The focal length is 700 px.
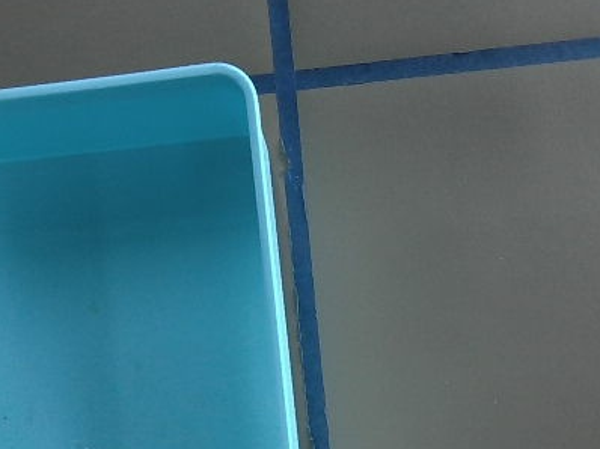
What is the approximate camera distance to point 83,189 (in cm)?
36.5

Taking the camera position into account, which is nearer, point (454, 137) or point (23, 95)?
point (23, 95)

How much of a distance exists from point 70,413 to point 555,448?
9.95 inches

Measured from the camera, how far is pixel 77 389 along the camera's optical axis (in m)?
0.364

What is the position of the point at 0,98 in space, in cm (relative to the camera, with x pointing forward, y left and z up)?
(26.5, 11.0, 4.6)

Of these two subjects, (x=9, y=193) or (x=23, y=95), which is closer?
(x=23, y=95)

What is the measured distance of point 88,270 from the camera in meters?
0.365

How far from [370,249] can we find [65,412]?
0.180 m

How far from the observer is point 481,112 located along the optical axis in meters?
0.353

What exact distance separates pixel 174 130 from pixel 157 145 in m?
0.028

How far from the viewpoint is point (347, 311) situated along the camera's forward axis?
35.7cm

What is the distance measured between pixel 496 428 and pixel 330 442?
0.086 m

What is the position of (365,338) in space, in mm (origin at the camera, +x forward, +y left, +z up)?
(356, -34, -59)

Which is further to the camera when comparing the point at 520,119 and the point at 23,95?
the point at 520,119

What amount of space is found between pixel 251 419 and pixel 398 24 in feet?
0.707

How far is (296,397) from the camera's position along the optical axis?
35.8cm

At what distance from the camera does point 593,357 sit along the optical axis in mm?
347

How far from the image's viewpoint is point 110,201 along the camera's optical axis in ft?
1.194

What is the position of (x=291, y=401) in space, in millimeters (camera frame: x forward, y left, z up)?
(350, 4, -90)

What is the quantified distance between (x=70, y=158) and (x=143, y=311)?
0.285ft

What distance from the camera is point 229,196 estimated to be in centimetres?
36.0
